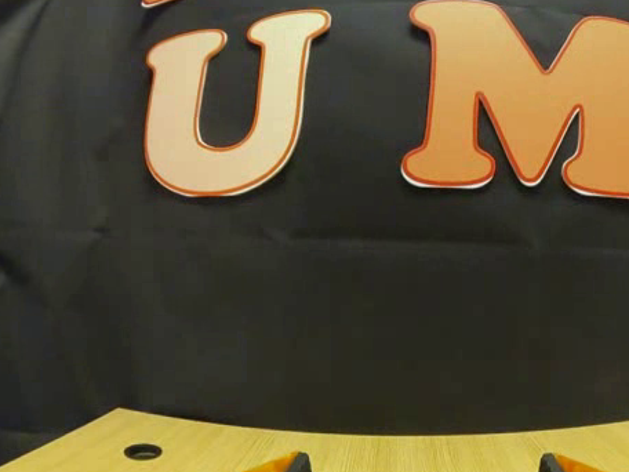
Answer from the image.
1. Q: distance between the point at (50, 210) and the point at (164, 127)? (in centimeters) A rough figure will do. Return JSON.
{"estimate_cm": 32}
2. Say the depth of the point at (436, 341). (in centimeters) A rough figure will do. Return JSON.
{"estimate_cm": 68}
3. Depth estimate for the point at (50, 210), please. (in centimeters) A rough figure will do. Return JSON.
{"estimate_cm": 83}
